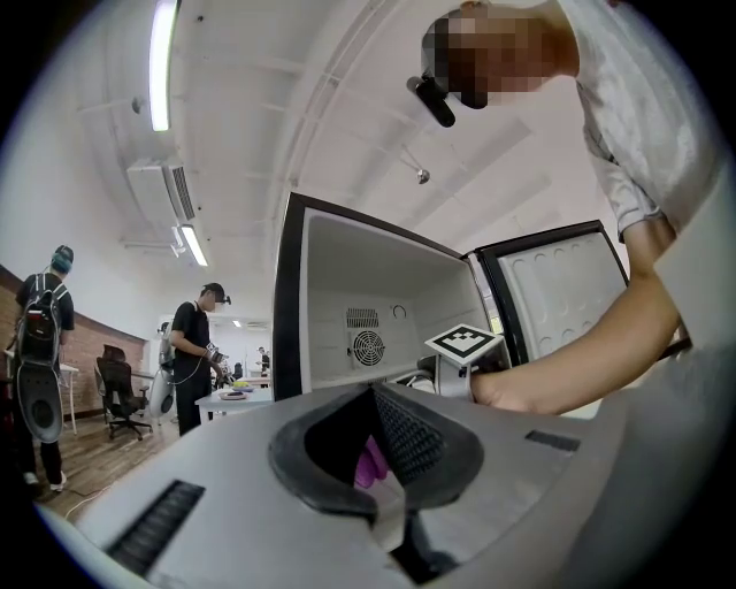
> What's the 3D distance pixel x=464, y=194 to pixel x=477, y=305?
About 363.0 cm apart.
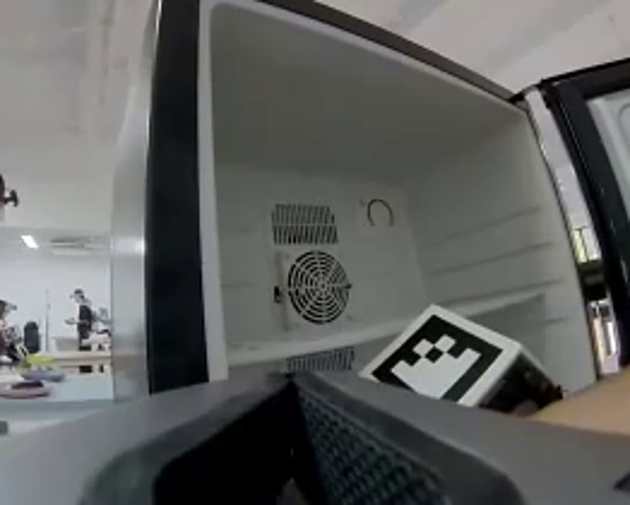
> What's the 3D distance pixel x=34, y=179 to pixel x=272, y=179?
About 520.2 cm apart.
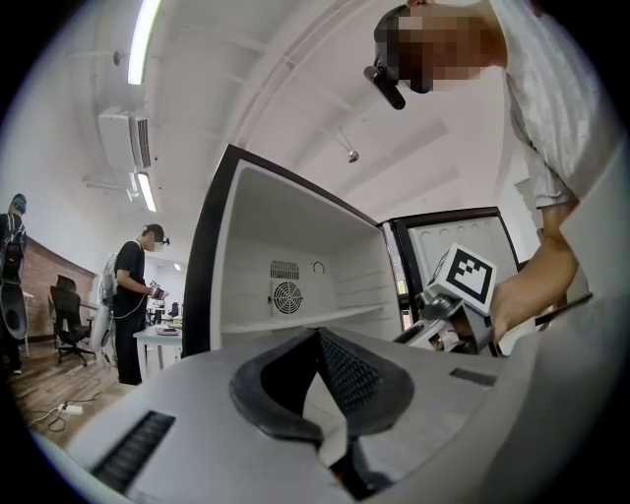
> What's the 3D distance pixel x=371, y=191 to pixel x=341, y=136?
About 175.4 cm apart.
